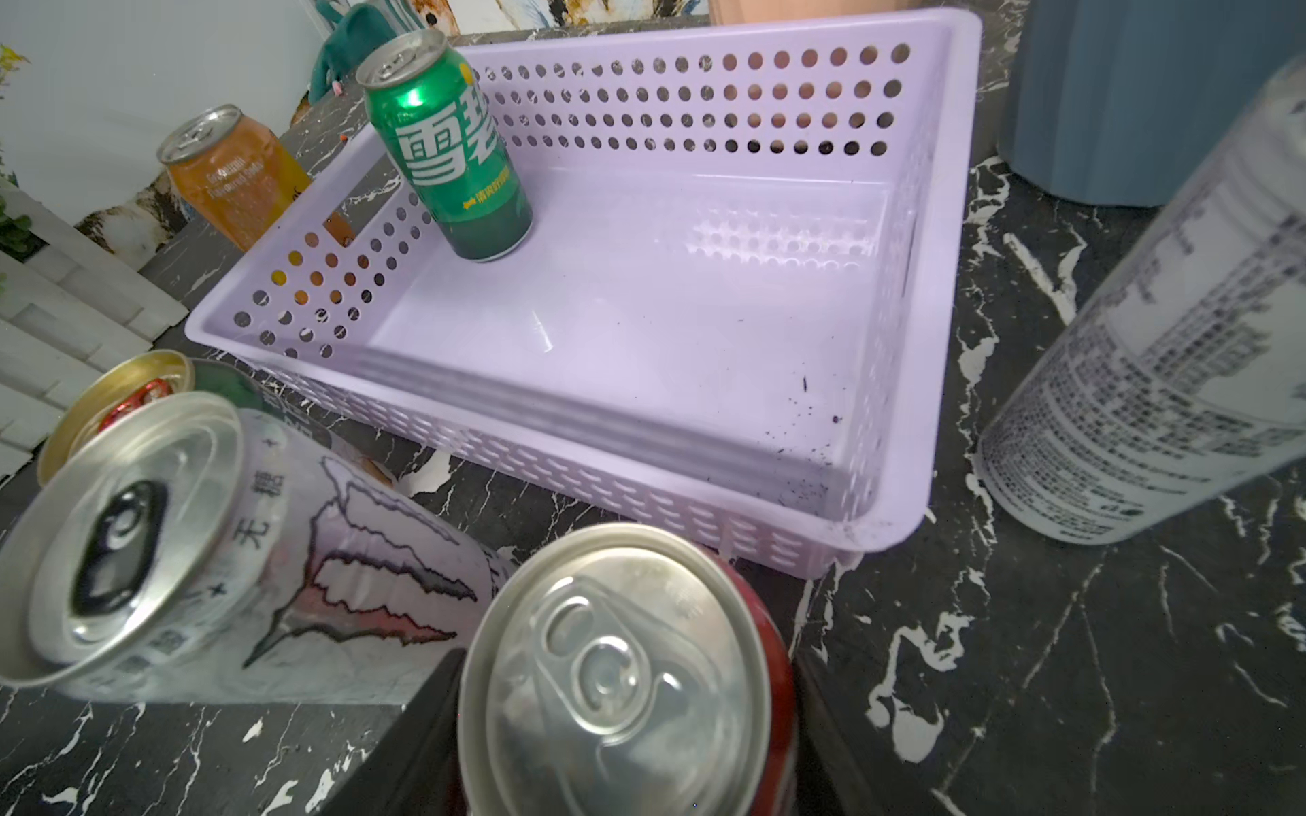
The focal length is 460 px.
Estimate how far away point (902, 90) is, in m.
0.243
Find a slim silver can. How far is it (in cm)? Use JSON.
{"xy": [215, 568], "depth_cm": 8.3}
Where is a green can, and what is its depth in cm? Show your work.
Location: (428, 109)
Opposite edges: (400, 171), (495, 123)
Apparent span = √((495 - 400)² + (171 - 123)²) = 106 px
True span ≈ 6.3 cm
Distance from the camera = focal length · true span / apparent span = 460 · 6.3 / 106 = 27.3 cm
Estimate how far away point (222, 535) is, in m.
0.084
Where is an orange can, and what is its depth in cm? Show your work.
Location: (238, 177)
Opposite edges: (194, 207), (268, 129)
Apparent span = √((268 - 194)² + (207 - 129)²) = 108 px
True span ≈ 6.3 cm
Distance from the camera = focal length · true span / apparent span = 460 · 6.3 / 108 = 26.8 cm
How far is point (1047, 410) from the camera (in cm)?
14.6
